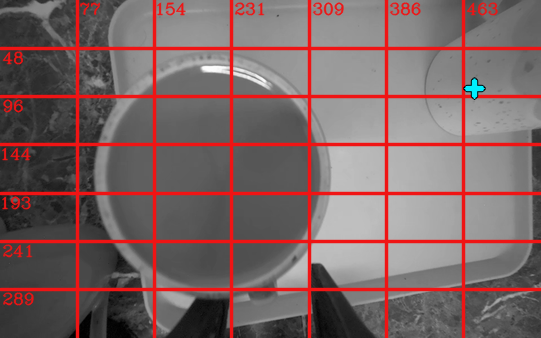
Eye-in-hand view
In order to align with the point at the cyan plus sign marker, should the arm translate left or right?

right

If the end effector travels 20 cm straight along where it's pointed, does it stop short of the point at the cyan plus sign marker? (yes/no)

no

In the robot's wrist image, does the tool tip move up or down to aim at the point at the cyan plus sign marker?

up

